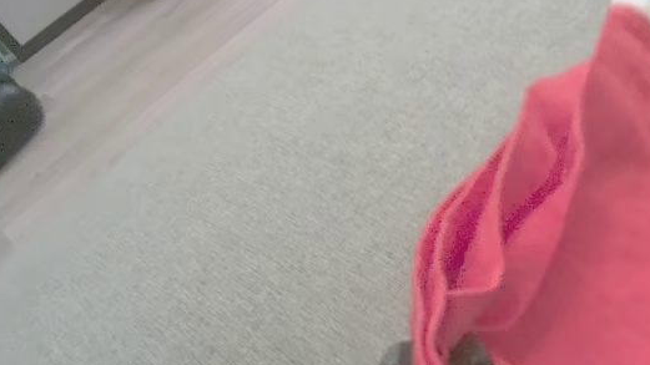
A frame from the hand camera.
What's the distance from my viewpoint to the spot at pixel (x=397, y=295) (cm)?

Roughly 22.3 cm.

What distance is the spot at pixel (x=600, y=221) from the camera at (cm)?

Roughly 13.1 cm.

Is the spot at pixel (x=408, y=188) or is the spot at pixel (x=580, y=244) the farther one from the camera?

The spot at pixel (x=408, y=188).

